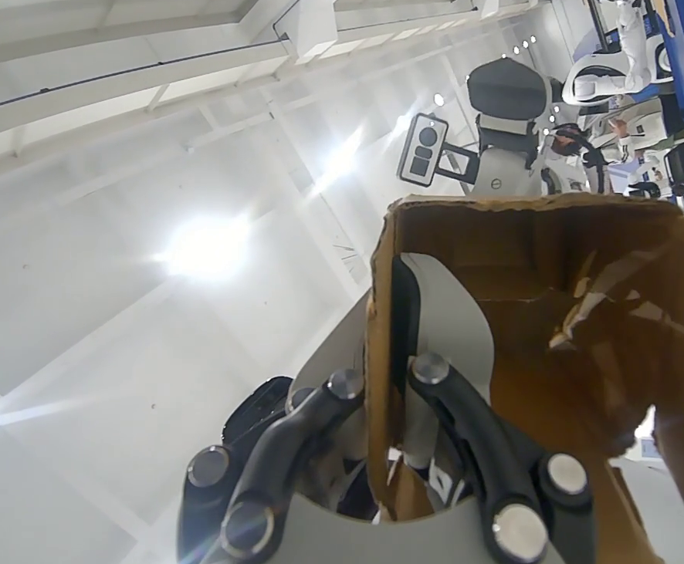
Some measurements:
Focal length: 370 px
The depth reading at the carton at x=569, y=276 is 0.15 metres.
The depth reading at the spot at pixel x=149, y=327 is 3.73 metres.
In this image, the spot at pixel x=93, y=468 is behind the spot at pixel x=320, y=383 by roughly 3.28 metres.
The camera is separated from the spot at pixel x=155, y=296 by 3.76 metres.
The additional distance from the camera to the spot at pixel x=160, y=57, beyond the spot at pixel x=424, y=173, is 3.61 metres.
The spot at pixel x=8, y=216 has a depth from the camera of 3.31 metres.
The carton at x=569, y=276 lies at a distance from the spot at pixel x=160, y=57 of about 4.92 metres.
